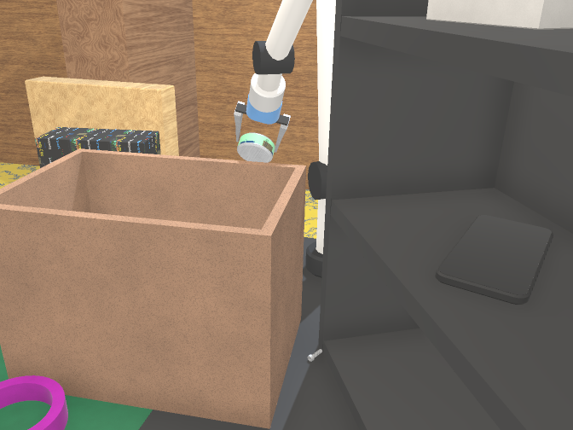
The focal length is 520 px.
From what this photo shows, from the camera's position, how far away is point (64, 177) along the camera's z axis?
2.079 ft

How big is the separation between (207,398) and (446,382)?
0.860 feet

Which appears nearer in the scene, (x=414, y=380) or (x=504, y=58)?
(x=504, y=58)

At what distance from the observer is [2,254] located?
0.51 metres

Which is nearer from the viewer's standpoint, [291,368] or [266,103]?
[291,368]

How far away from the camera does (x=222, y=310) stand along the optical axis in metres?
0.49

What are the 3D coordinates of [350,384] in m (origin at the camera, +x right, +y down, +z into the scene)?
(0.071, 0.186, 0.575)

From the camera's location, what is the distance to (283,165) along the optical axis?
627 mm

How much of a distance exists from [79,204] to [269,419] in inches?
14.25

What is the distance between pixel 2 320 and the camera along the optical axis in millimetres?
549

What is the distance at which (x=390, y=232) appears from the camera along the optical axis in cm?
49.7

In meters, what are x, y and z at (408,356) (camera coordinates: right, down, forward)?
(0.145, 0.167, 0.622)

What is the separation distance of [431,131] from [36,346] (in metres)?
0.48

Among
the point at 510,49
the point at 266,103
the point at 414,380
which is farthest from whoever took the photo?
the point at 266,103

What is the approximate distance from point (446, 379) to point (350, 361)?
10.8cm

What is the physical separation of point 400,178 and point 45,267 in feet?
1.25

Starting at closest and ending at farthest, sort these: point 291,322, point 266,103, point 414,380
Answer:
point 414,380, point 291,322, point 266,103

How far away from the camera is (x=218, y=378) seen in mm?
524

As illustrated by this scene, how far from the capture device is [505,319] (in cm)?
36.9

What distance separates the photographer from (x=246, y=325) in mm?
491

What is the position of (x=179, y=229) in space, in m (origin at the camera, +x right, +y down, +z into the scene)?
(-0.095, 0.013, 0.464)

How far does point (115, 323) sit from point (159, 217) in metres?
0.19
